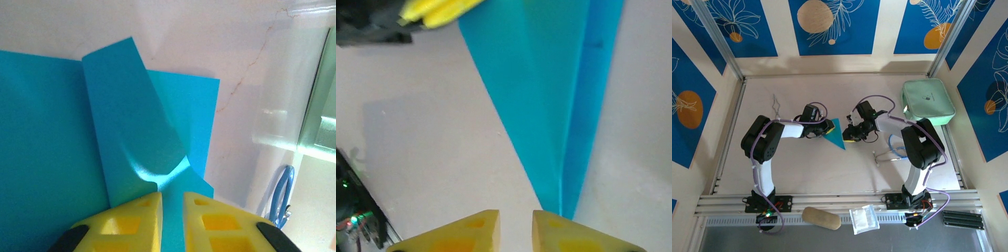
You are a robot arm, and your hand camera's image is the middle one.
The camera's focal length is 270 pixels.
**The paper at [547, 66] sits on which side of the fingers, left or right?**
Hmm, right.

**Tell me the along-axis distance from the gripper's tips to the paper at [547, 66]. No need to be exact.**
The paper at [547, 66] is 5 cm ahead.

